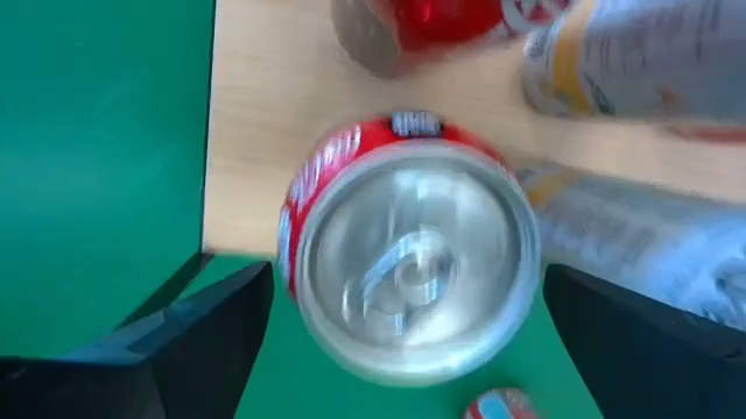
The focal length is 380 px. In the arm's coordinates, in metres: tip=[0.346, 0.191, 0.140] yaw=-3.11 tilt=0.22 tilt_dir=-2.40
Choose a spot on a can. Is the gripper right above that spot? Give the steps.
Can: at (410, 257)
Where the gripper would land: (411, 279)
Gap right in the image ~ -0.002 m
Gap up in the image ~ 0.009 m
Image right, in the arm's axes = (cos(yaw), sin(yaw)) = (cos(-3.11), sin(-3.11)) = (-1.000, -0.032)
Image up, in the arm's axes = (-sin(yaw), cos(yaw)) = (0.032, -1.000)
Move = gap right * image right + gap up * image up = -0.002 * (-1.000, -0.032) + 0.009 * (0.032, -1.000) = (0.002, -0.009) m
New position = tip + move = (0.346, 0.191) + (0.002, -0.009) = (0.348, 0.182) m
Distance to move = sqrt(0.002**2 + (-0.009)**2) = 0.009 m
Lined up (within 0.02 m)? 0.009 < 0.02, so yes
